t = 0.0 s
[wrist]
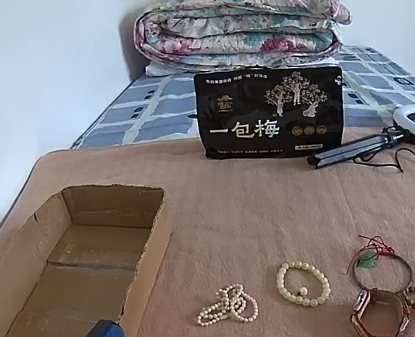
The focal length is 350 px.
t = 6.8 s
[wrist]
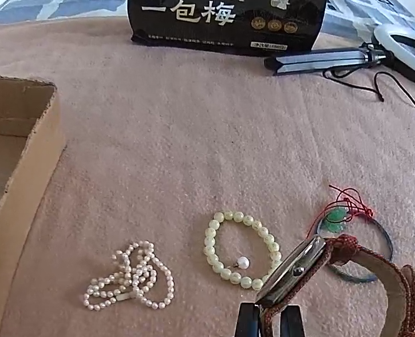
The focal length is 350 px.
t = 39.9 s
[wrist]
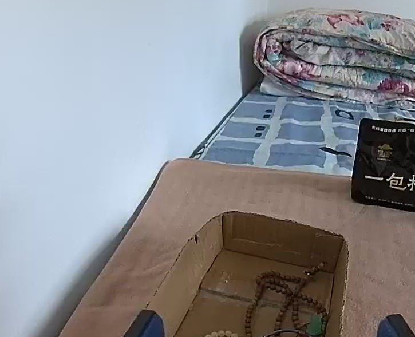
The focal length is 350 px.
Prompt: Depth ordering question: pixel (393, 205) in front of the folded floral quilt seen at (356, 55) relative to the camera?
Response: yep

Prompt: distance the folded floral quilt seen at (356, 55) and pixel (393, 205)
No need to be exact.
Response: 73 centimetres

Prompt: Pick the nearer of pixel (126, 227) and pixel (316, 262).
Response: pixel (316, 262)

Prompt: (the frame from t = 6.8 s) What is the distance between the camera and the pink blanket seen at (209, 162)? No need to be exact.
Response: 30 centimetres

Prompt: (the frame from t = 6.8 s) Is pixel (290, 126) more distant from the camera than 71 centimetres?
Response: nope

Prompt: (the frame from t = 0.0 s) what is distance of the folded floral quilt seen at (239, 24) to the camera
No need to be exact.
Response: 115 centimetres

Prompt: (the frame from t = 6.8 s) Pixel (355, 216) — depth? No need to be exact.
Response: 28 centimetres

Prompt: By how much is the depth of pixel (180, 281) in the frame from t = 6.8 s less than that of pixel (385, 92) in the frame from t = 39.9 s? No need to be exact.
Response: 89 centimetres

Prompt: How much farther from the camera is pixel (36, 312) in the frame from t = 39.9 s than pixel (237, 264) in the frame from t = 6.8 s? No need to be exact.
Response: 12 centimetres

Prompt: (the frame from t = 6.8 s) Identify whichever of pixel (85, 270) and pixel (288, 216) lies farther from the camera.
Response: pixel (288, 216)

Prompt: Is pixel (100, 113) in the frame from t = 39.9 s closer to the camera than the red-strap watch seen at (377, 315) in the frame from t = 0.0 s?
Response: nope

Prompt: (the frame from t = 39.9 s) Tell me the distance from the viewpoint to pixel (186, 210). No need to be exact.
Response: 57 centimetres

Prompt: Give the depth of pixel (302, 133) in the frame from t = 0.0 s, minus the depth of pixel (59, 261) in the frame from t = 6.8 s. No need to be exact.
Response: 33 centimetres

